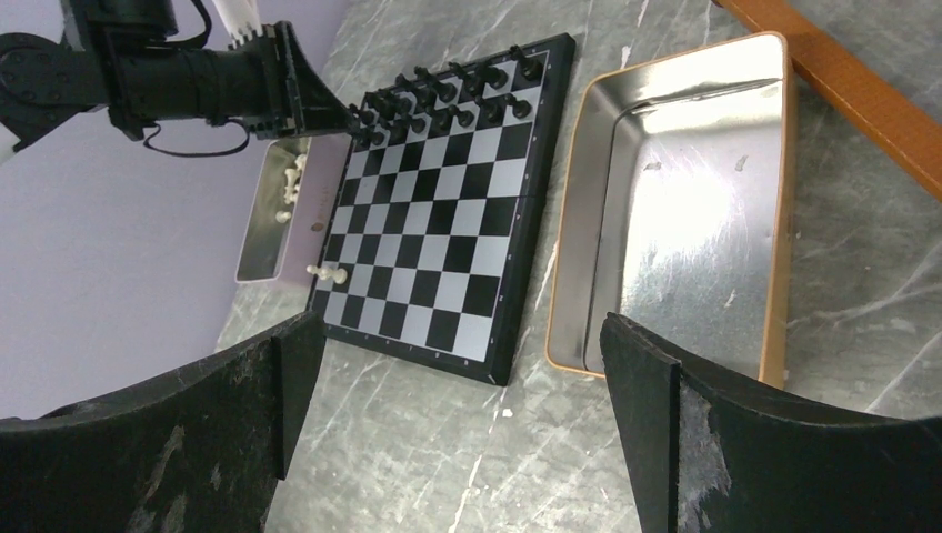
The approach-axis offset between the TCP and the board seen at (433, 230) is 0.22 metres.
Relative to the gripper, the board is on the left.
